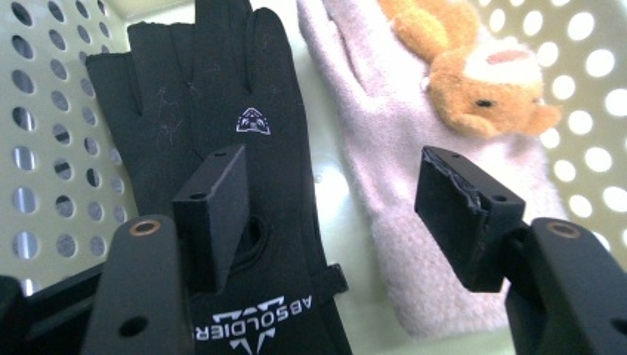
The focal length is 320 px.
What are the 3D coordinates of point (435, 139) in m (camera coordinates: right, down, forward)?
(0.049, -0.015, 0.130)

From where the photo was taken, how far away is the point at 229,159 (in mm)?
95

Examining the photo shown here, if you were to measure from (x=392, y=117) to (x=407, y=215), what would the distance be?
0.042 meters

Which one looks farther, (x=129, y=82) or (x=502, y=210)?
(x=129, y=82)

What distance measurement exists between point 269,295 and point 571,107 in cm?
13.6

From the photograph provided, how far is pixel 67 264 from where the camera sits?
117 mm

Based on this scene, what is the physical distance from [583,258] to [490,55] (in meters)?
0.083

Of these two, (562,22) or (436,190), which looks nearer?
(436,190)

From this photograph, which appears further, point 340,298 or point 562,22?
point 340,298

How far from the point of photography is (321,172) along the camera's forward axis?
16.9 centimetres

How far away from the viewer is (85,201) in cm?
13.3

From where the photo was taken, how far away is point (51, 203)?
0.384 ft

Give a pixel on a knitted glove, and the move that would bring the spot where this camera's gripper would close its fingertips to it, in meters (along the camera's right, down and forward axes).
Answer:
(400, 193), offset (0.032, 0.011, 0.030)

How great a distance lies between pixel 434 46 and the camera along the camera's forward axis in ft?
0.453

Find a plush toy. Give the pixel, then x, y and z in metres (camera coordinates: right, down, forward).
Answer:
[473, 82], at (0.058, -0.035, 0.116)

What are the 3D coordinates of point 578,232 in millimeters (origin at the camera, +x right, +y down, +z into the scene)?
(56, 12, 67)

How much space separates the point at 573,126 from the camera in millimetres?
124

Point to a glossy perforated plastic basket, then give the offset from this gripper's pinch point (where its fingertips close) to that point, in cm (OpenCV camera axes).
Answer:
[45,148], offset (-10.7, -0.6, 1.3)

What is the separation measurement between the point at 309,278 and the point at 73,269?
89 mm

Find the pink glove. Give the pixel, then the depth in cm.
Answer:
(400,170), 13.9 cm

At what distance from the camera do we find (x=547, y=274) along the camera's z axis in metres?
0.058

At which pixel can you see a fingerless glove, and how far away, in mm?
(215, 126), 136 mm
